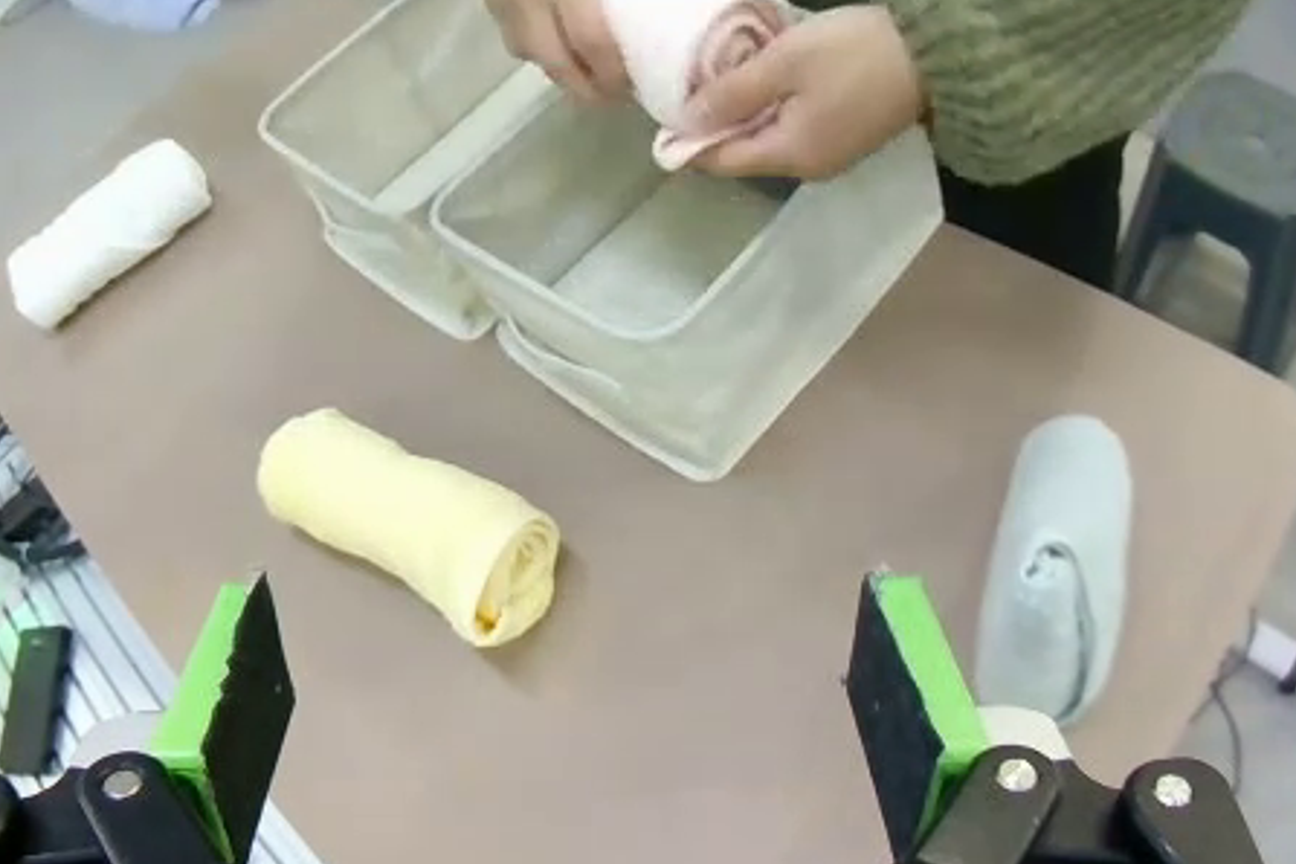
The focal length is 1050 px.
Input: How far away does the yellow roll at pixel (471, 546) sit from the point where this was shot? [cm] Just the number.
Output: 57.8
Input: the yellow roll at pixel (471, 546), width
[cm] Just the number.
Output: 7.5
